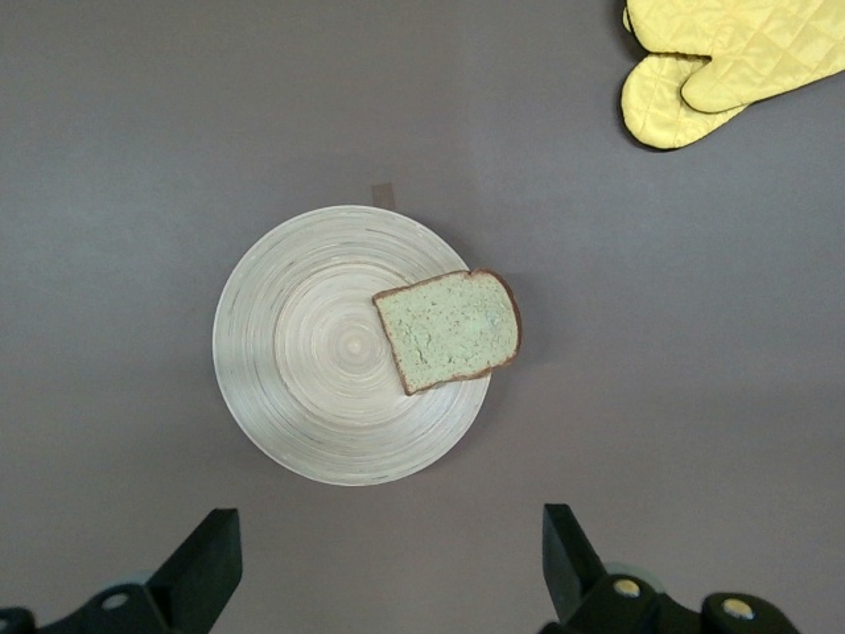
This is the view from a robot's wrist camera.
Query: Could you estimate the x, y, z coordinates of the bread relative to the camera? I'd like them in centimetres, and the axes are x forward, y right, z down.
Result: (52.2, 2.7, 0.7)
